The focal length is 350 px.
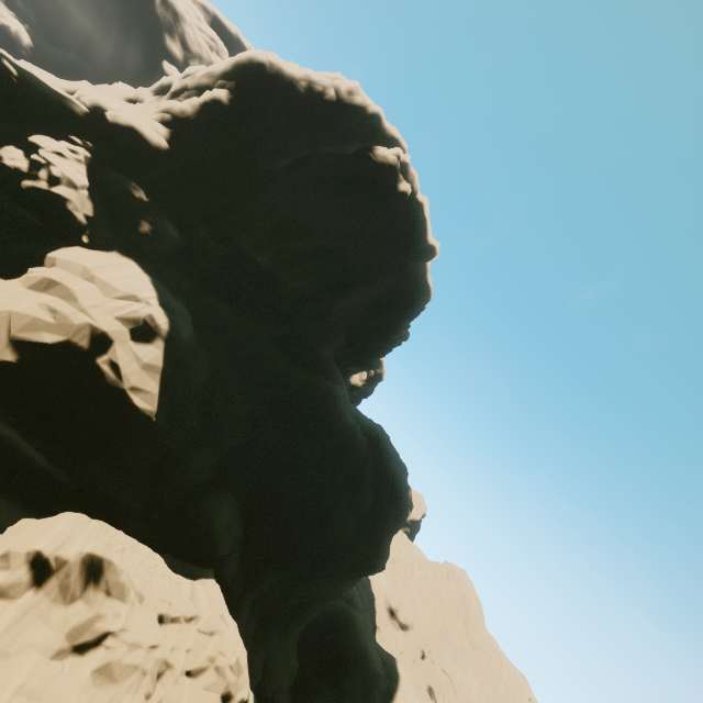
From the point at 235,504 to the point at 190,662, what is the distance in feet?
38.7

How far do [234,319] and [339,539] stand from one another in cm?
2021

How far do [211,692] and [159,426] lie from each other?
12.3 meters

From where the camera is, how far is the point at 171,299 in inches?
894

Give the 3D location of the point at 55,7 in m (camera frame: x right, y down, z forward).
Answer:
(-66.53, -77.40, 79.00)

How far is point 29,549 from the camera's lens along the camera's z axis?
10.9 metres

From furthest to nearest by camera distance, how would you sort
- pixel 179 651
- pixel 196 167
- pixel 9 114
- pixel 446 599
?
1. pixel 446 599
2. pixel 196 167
3. pixel 9 114
4. pixel 179 651

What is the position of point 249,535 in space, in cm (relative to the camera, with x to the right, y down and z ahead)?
(-750, 1358, 2594)

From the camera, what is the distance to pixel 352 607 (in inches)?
1476

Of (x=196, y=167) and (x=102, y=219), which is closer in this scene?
(x=102, y=219)

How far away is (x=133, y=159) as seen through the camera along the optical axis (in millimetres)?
23109

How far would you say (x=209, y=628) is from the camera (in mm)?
15031

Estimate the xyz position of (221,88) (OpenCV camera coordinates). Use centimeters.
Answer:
(-958, -1937, 2588)

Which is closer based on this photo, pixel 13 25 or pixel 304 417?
pixel 304 417

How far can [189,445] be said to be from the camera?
2278cm

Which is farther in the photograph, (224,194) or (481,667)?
(481,667)

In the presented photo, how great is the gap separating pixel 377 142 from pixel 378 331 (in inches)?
806

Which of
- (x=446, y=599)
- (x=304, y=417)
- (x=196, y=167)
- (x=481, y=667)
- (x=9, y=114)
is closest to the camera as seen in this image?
(x=9, y=114)

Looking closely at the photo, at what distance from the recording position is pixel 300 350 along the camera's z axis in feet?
116

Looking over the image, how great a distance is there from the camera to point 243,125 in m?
25.9

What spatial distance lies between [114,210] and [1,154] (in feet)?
17.1

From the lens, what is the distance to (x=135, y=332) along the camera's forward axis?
1933 centimetres

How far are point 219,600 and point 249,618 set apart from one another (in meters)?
11.8
